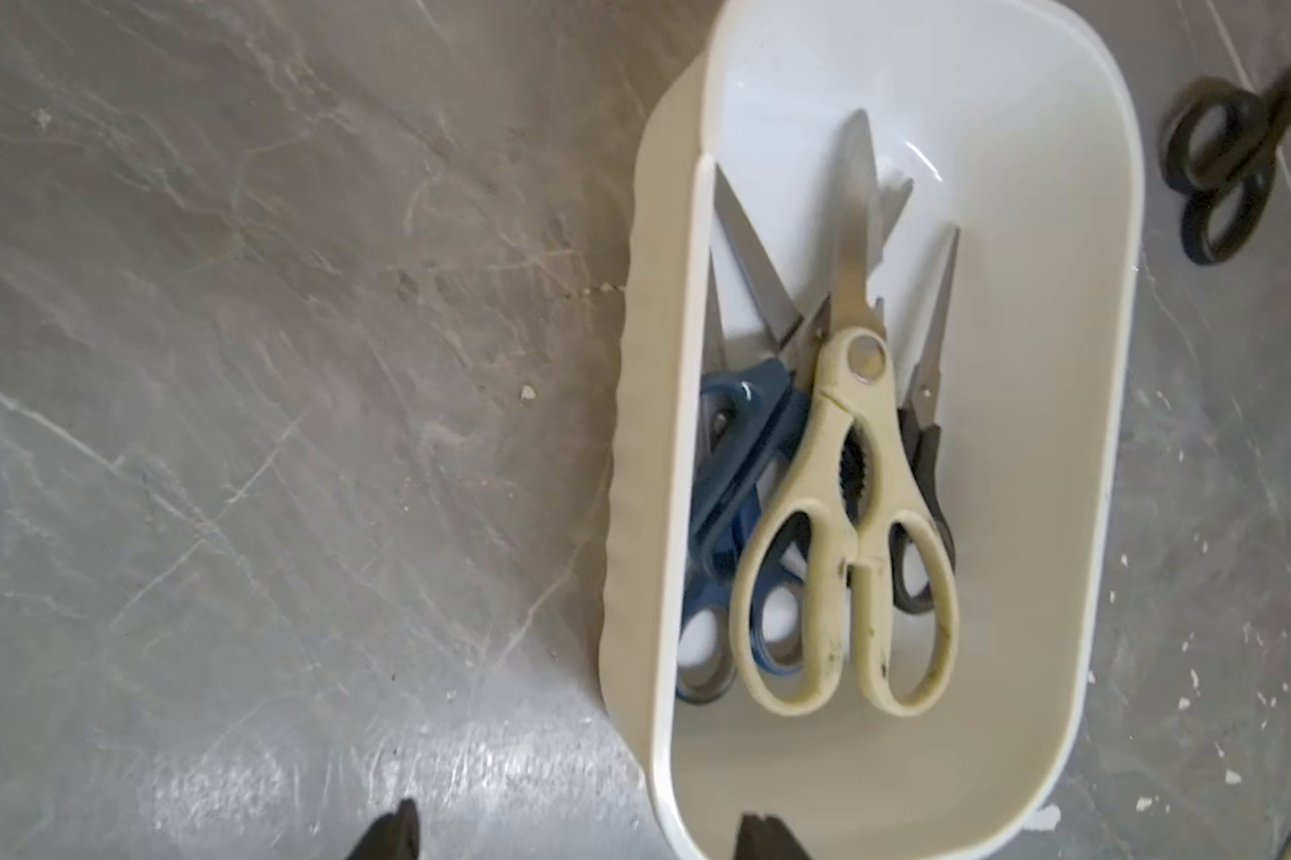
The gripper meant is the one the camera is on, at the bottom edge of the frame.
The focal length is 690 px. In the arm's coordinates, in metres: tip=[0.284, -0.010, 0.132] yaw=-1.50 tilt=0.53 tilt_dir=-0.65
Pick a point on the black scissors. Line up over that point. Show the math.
Black scissors: at (1230, 169)
Where the gripper would land: (421, 607)
Offset right in the picture: about 0.382 m
Offset up in the picture: about 0.162 m
Picture right, in the arm's axes = (cos(yaw), sin(yaw)) = (cos(-1.50), sin(-1.50)) = (0.071, -0.997)
Picture up, in the arm's axes = (-sin(yaw), cos(yaw)) = (0.997, 0.071)
Move = offset right * picture right + offset up * picture up = 0.382 * (0.071, -0.997) + 0.162 * (0.997, 0.071) = (0.189, -0.369) m
Target = tip + move = (0.284, -0.010) + (0.189, -0.369) = (0.473, -0.379) m
Distance to move = sqrt(0.189^2 + (-0.369)^2) = 0.415 m
Lined up before moving (within 0.02 m)? 0.415 >= 0.02, so no
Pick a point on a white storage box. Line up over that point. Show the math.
White storage box: at (860, 19)
Where the gripper would land: (421, 607)
Offset right in the picture: about 0.124 m
Offset up in the picture: about 0.164 m
Picture right, in the arm's axes = (cos(yaw), sin(yaw)) = (cos(-1.50), sin(-1.50)) = (0.071, -0.997)
Picture up, in the arm's axes = (-sin(yaw), cos(yaw)) = (0.997, 0.071)
Move = offset right * picture right + offset up * picture up = 0.124 * (0.071, -0.997) + 0.164 * (0.997, 0.071) = (0.172, -0.112) m
Target = tip + move = (0.284, -0.010) + (0.172, -0.112) = (0.456, -0.122) m
Distance to move = sqrt(0.172^2 + (-0.112)^2) = 0.205 m
Lined up before moving (within 0.02 m)? 0.205 >= 0.02, so no
